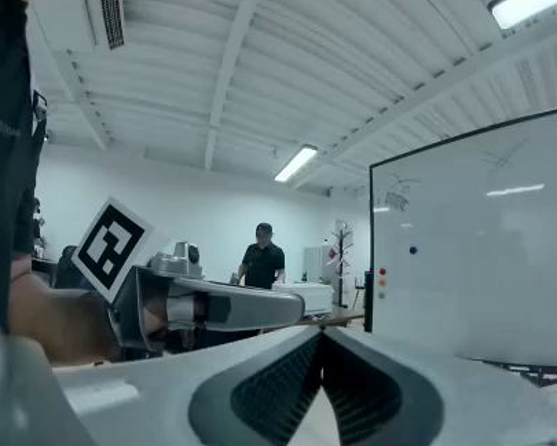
[request] Work out how far the point at (292, 146) is from the camera's viewpoint. Use cm. Tell me briefly.
[reply] The depth of the point at (292, 146) is 309 cm.
[request] Estimate the distance between the camera and the point at (461, 127). Use cm. Answer in a sentence.
[reply] Seen from the camera, the point at (461, 127) lies at a depth of 186 cm.
[request] Give the 3D distance separating the point at (461, 127) and the point at (334, 160). Use cm. Answer in a sentence.
[reply] The segment joining the point at (461, 127) and the point at (334, 160) has a length of 184 cm.
[request] Checking: how far is the point at (169, 226) from the point at (231, 313)? Use cm. Answer in a sentence.
[reply] Measured in 3D, the distance from the point at (169, 226) to the point at (231, 313) is 372 cm.
[request] what depth is the point at (231, 313) at
Use cm. Answer in a sentence.
[reply] The picture puts the point at (231, 313) at a depth of 15 cm.
[request] whats closer to the camera the point at (169, 226) or the point at (310, 196)
Answer in a sentence.
[reply] From the camera's viewpoint, the closer of the point at (169, 226) and the point at (310, 196) is the point at (169, 226).
[request] What distance is the point at (172, 160) from the camera at? Use cm. Answer in a sentence.
[reply] The distance between the camera and the point at (172, 160) comes out to 356 cm.
